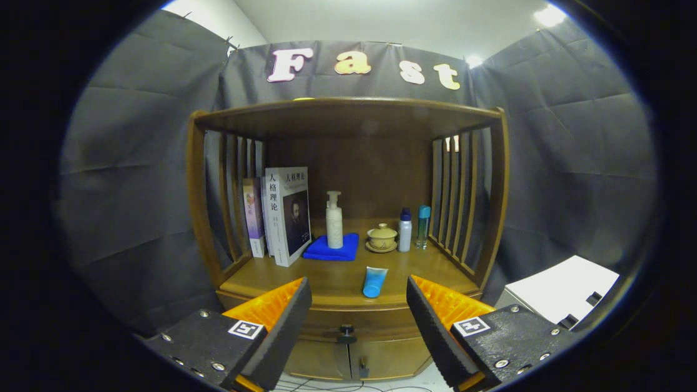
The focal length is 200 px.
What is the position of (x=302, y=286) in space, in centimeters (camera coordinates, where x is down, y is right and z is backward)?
(7.0, -3.1, -12.3)

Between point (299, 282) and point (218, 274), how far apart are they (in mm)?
324

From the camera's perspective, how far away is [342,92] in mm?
1181

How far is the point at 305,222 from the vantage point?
0.56 metres

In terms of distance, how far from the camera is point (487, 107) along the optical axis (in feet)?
3.40

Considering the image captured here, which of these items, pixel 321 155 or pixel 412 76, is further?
pixel 412 76

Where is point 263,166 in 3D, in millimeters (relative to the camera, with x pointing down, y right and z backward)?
(-106, -265, -592)

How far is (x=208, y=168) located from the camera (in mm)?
849

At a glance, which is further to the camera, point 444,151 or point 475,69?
point 475,69

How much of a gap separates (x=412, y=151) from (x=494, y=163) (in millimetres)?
344

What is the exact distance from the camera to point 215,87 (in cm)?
88.4

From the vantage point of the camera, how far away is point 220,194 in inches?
15.35

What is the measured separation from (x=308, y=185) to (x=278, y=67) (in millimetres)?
1176

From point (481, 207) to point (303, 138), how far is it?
1.12 m

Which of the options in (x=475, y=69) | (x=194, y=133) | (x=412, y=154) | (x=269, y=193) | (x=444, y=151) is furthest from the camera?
(x=475, y=69)

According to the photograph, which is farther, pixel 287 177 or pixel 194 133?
pixel 287 177

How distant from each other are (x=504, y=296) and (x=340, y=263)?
1.735 feet

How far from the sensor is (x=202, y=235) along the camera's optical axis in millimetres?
301

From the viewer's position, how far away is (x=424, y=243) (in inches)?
21.45

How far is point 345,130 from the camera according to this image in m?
0.48

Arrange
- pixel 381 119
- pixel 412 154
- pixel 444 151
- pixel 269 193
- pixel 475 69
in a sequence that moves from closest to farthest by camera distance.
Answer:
pixel 381 119
pixel 269 193
pixel 444 151
pixel 412 154
pixel 475 69

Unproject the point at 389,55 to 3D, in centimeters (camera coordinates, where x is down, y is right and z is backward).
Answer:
(-122.2, 30.3, -116.3)

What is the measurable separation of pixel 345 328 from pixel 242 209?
388mm
